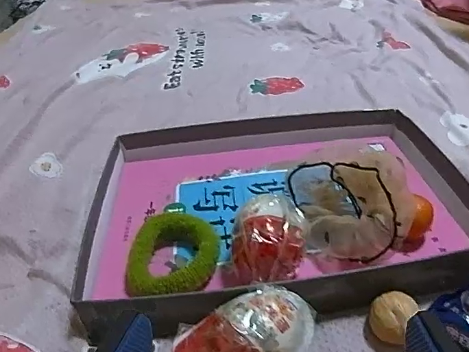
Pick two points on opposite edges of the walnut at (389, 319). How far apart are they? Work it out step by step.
Real size ≈ 3.4 cm
Edges: (379, 342), (402, 292)
Size in the image = √((402 − 379)² + (342 − 292)²) = 55 px
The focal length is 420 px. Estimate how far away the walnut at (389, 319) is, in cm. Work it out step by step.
Distance from the camera = focal length × real size / size in the image = 420 × 3.4 / 55 = 26.0 cm
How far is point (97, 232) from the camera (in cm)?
31.0
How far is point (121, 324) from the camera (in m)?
0.10
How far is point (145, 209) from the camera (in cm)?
35.7
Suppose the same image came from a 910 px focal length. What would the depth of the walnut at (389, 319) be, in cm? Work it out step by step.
Distance from the camera = focal length × real size / size in the image = 910 × 3.4 / 55 = 56.3 cm
